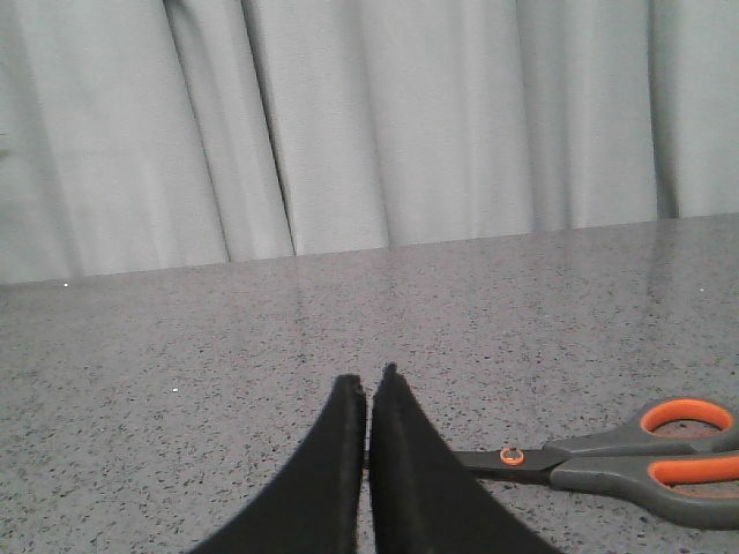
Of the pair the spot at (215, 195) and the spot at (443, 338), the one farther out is the spot at (215, 195).
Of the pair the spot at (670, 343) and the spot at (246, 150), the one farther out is the spot at (246, 150).
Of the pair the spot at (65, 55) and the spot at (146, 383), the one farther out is the spot at (65, 55).
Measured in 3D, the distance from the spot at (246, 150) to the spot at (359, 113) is 12.4 cm.
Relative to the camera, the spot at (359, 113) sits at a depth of 58.8 cm.
